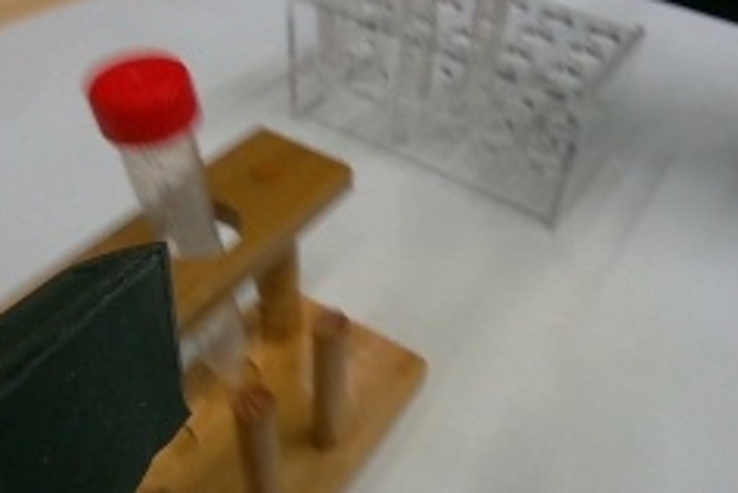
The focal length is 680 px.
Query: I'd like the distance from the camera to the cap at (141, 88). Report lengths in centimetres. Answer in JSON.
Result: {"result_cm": 13.4}
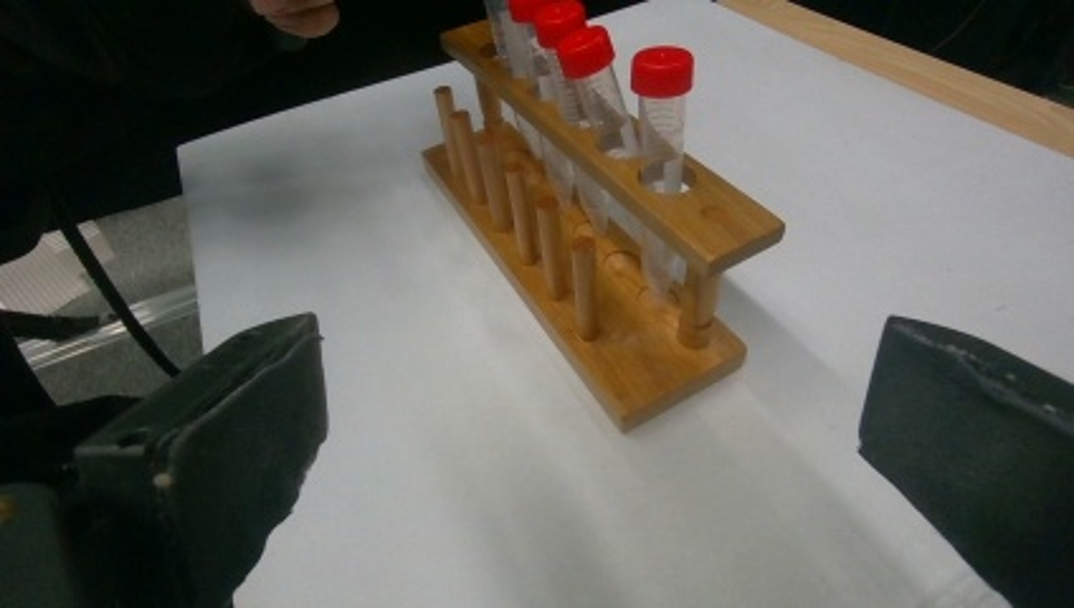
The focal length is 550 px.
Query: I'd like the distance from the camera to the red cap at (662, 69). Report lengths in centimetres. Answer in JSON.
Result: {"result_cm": 18.2}
